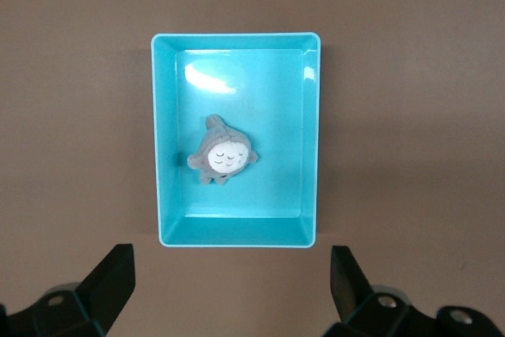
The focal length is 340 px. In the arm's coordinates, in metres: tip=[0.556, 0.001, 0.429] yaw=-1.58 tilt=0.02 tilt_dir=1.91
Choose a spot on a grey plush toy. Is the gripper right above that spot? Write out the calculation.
Grey plush toy: pixel (225, 152)
Spot straight below the gripper: (252, 152)
Gap right in the image ≈ -0.041 m
Gap up in the image ≈ 0.008 m
Image right, in the arm's axes = (cos(yaw), sin(yaw)) = (cos(-1.58), sin(-1.58)) = (-0.009, -1.000)
Image up, in the arm's axes = (-sin(yaw), cos(yaw)) = (1.000, -0.009)
Move = gap right × image right + gap up × image up = -0.041 × (-0.009, -1.000) + 0.008 × (1.000, -0.009) = (0.008, 0.041) m
Goal = tip + move = (0.556, 0.001) + (0.008, 0.041) = (0.564, 0.042) m
Length of the move = √(0.008² + 0.041²) = 0.042 m
Lined up (within 0.02 m)? 0.042 ≥ 0.02, so no
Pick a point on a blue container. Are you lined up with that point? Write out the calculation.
Blue container: pixel (257, 79)
Spot straight below the gripper: (252, 152)
Gap right in the image ≈ 0.010 m
Gap up in the image ≈ 0.125 m
Image right, in the arm's axes = (cos(yaw), sin(yaw)) = (cos(-1.58), sin(-1.58)) = (-0.009, -1.000)
Image up, in the arm's axes = (-sin(yaw), cos(yaw)) = (1.000, -0.009)
Move = gap right × image right + gap up × image up = 0.010 × (-0.009, -1.000) + 0.125 × (1.000, -0.009) = (0.125, -0.011) m
Goal = tip + move = (0.556, 0.001) + (0.125, -0.011) = (0.681, -0.010) m
Length of the move = √(0.125² + (-0.011)²) = 0.125 m
Lined up (within 0.02 m)? 0.125 ≥ 0.02, so no
